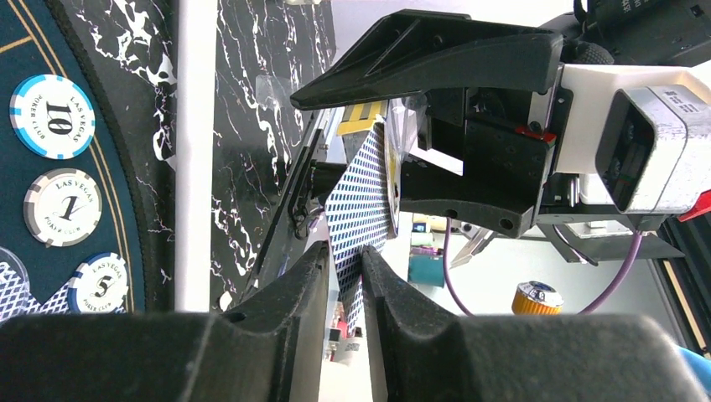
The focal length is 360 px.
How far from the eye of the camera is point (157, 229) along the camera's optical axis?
261mm

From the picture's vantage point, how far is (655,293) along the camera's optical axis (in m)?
2.836

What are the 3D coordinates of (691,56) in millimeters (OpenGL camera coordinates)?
(182, 79, -191)

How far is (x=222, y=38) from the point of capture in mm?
324

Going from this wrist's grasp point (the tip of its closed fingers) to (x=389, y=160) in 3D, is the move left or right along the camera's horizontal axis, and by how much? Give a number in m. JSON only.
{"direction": "right", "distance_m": 0.020}

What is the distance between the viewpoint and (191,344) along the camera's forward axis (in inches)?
1.31

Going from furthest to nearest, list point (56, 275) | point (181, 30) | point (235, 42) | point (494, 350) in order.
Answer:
point (235, 42) > point (181, 30) > point (56, 275) > point (494, 350)

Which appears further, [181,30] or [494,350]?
[181,30]

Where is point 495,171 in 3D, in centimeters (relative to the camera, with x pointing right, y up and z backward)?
(8.6, 2.0, -21.1)

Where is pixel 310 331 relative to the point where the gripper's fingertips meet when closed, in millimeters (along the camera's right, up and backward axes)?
(-7, -15, 57)

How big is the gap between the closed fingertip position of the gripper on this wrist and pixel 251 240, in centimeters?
29.8

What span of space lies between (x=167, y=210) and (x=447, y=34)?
0.737 feet

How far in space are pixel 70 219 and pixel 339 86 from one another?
0.505 feet

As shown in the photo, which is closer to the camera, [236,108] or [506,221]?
[506,221]

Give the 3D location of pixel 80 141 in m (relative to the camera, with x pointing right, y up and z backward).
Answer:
(-0.140, 0.033, -0.187)

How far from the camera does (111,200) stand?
213 millimetres

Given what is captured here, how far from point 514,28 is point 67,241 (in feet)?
0.783

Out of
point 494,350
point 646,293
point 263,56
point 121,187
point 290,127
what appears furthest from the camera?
point 646,293

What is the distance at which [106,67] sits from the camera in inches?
8.16

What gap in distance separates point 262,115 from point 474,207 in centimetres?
29.2

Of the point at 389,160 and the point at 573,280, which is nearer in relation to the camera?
the point at 389,160

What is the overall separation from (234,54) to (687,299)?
3.530 m

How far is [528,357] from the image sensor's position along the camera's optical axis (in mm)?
31

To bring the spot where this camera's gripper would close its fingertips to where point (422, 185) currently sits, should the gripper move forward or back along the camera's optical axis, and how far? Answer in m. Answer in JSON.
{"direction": "forward", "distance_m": 0.077}

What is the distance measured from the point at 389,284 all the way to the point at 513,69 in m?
0.116

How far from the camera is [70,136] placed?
7.14 inches

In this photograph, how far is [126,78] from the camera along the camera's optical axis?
0.730ft
